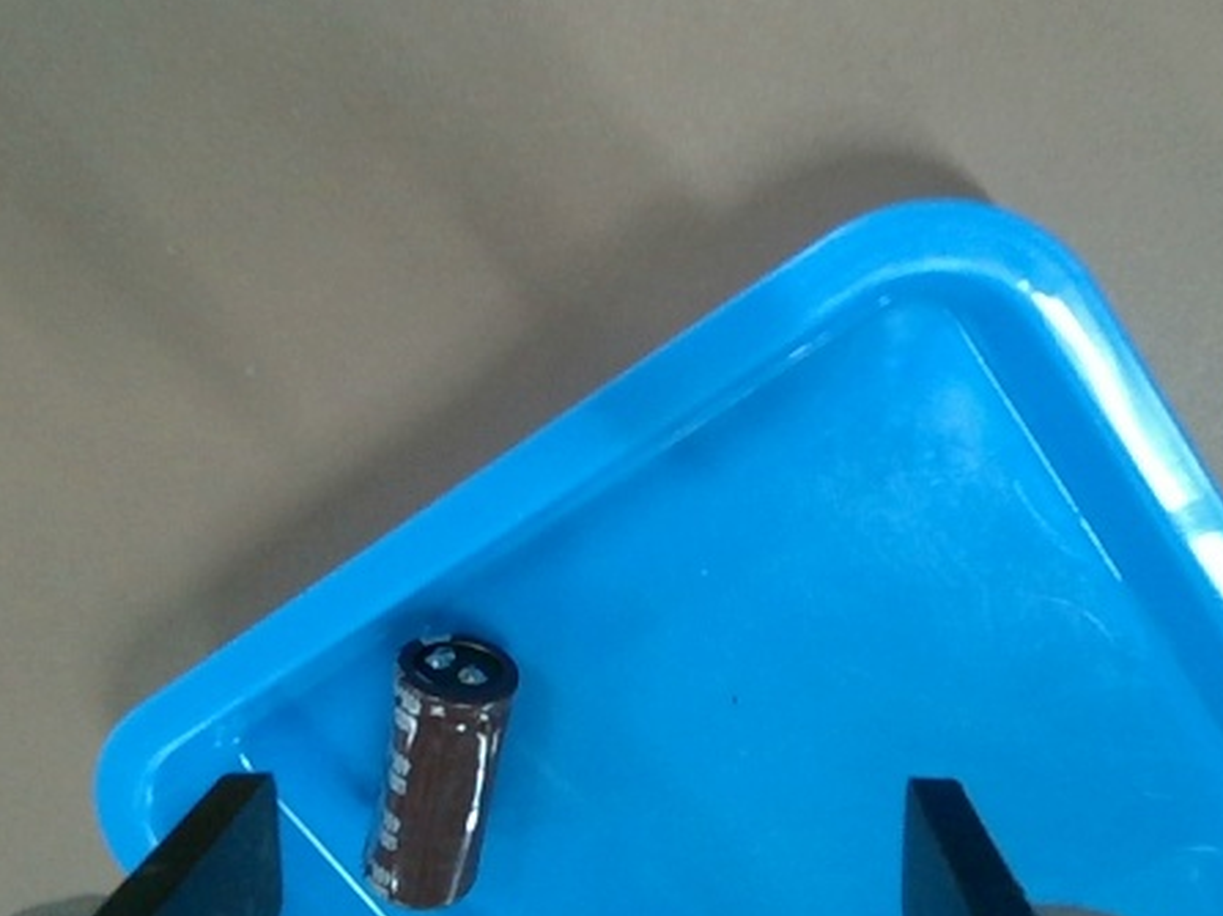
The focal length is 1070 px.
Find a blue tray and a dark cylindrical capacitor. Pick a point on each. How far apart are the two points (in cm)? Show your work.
Blue tray: pixel (889, 530), depth ≈ 24.9 cm
Dark cylindrical capacitor: pixel (451, 681), depth ≈ 24.8 cm
Gap across the image ≈ 10.8 cm
Depth gap = 24.9 - 24.8 = 0.1 cm
Distance = √(gap across the image² + depth gap²) = √(10.8² + 0.1²) = 10.8 cm
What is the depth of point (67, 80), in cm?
23.5
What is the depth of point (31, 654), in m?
0.281
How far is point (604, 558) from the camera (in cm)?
25.6
